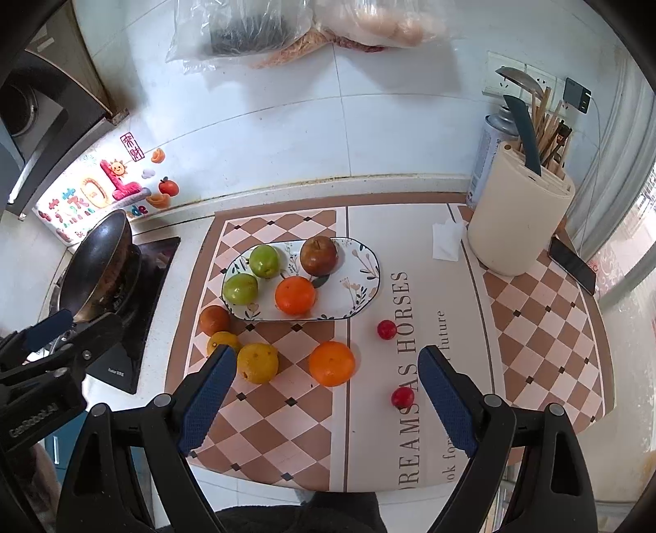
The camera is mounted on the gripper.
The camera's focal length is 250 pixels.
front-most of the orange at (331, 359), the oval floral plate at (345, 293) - The orange
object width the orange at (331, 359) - 2.4 in
